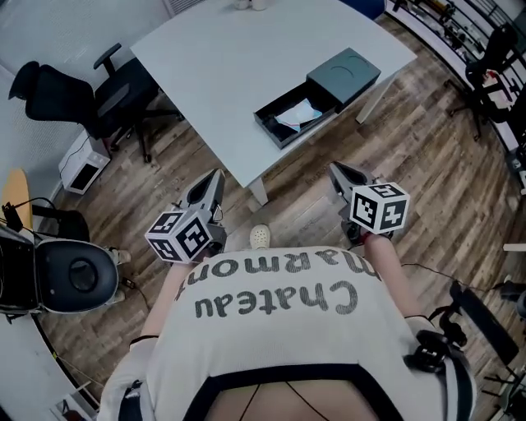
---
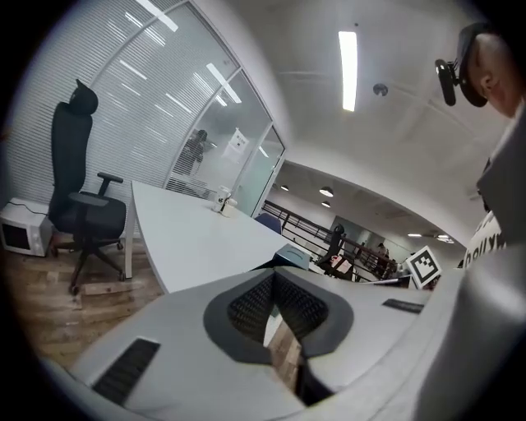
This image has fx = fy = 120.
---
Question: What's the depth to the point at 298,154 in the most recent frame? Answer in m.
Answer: 2.84 m.

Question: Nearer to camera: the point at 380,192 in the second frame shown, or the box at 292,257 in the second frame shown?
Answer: The box at 292,257 in the second frame shown.

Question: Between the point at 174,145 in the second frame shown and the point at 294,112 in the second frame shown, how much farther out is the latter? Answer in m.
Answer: 1.31 m.

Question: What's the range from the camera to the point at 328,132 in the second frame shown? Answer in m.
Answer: 2.60 m.

